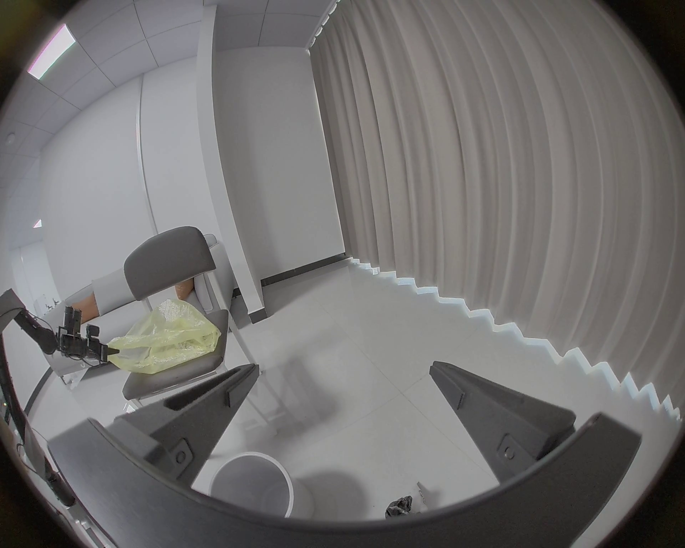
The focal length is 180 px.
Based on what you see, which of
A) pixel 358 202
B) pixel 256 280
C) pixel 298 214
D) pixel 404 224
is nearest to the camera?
pixel 404 224

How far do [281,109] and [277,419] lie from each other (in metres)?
2.657

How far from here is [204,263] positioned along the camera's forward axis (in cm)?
61.8

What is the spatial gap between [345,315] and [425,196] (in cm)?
96.7

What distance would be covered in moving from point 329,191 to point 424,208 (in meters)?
1.319

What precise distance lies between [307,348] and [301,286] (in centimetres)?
92.5

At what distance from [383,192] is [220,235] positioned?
64.12 inches

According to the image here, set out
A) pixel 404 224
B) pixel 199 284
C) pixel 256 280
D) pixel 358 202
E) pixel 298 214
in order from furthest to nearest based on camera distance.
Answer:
1. pixel 298 214
2. pixel 358 202
3. pixel 256 280
4. pixel 404 224
5. pixel 199 284

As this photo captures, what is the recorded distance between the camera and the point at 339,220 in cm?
224.9

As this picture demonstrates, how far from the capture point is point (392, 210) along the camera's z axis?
136.7 centimetres

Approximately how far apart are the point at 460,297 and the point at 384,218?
2.877 feet

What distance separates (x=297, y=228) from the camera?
2.050 metres

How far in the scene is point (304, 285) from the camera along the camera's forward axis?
1.880 meters

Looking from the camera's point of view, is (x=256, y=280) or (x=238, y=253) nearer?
(x=238, y=253)

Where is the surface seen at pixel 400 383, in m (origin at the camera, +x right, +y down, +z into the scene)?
(0.249, 0.467, 0.703)

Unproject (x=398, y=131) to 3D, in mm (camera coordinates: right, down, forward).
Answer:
(402, -1013, 1082)

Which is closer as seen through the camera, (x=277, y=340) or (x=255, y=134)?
(x=277, y=340)

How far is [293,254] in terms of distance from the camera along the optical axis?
2110mm

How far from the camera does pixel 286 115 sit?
5.344 ft

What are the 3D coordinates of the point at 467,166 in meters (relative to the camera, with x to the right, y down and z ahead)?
(0.657, -0.563, 0.767)

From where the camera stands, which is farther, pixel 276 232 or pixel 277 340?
pixel 276 232

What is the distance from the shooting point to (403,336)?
97.4 centimetres

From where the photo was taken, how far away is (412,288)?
144.2cm
